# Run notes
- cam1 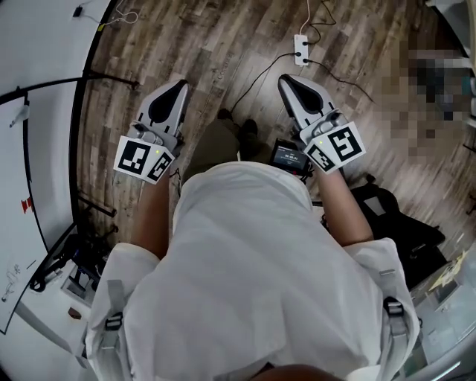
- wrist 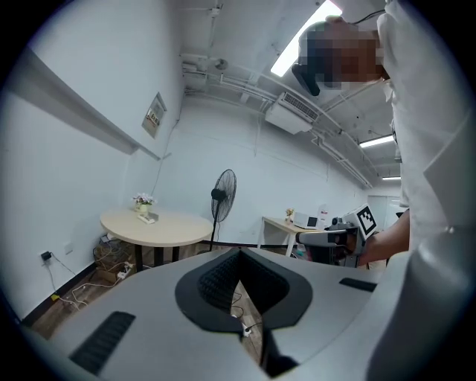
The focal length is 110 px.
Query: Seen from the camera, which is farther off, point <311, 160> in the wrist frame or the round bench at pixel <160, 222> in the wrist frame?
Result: point <311, 160> in the wrist frame
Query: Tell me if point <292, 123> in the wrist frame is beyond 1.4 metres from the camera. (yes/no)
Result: Yes
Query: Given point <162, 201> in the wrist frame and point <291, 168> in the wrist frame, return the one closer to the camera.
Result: point <162, 201> in the wrist frame
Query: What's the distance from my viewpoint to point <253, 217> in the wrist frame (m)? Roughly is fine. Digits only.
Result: 2.4
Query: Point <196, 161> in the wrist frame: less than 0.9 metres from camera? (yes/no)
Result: No
